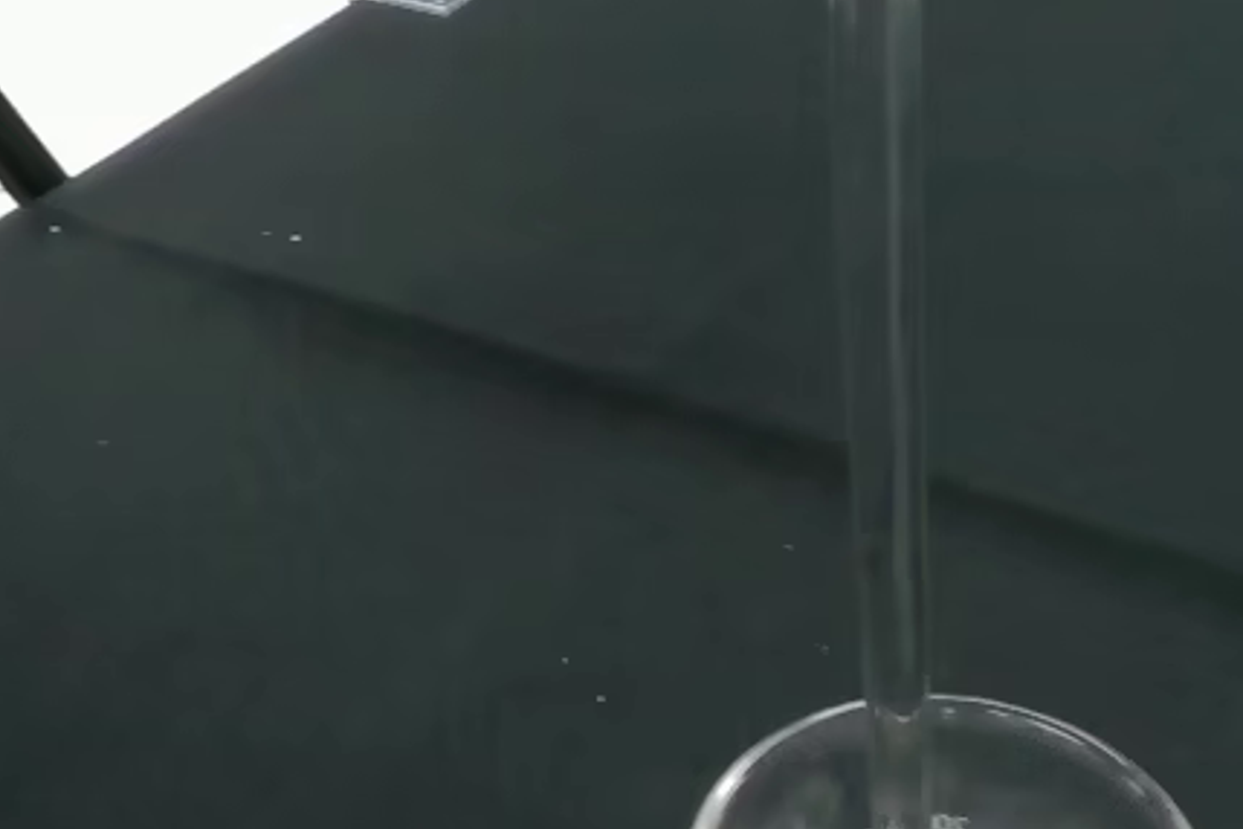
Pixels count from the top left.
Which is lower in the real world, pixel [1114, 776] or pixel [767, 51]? Pixel [767, 51].
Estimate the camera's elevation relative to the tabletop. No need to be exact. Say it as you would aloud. Twenty-eight centimetres.
